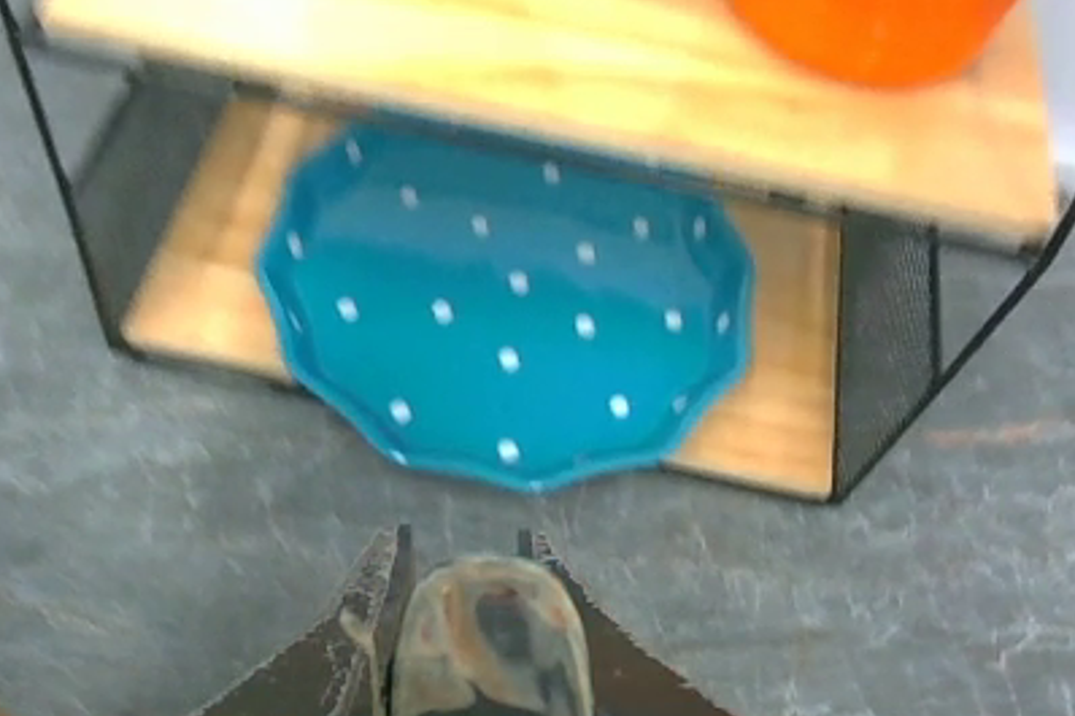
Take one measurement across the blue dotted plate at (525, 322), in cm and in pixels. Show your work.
True size: about 19.3 cm
Opposite edges: (260, 263), (743, 369)
Apparent size = sqrt((743 - 260)^2 + (369 - 263)^2) = 494 px
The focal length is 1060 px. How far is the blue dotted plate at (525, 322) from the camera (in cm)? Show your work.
Depth = focal length * true size / apparent size = 1060 * 19.3 / 494 = 41.4 cm
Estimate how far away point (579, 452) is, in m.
0.398
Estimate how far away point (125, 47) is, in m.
0.293
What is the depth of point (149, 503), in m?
0.399
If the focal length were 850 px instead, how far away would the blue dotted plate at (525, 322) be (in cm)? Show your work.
Depth = focal length * true size / apparent size = 850 * 19.3 / 494 = 33.2 cm
